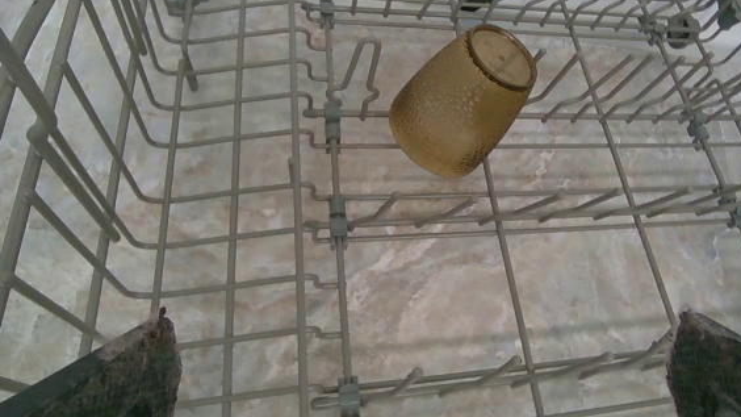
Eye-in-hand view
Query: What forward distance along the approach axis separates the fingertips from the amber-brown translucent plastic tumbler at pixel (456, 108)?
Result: Around 218 millimeters to go.
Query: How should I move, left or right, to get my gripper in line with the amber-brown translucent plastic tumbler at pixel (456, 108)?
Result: Right, that's it.
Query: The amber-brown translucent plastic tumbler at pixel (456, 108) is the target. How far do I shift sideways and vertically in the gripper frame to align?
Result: You'd move 20 millimeters to the right and 37 millimeters down.
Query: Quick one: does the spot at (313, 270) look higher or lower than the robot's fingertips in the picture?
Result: The spot at (313, 270) is higher in the picture.
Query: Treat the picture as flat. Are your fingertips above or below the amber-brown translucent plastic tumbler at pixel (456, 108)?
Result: The fingertips appear below the amber-brown translucent plastic tumbler at pixel (456, 108) in the picture.
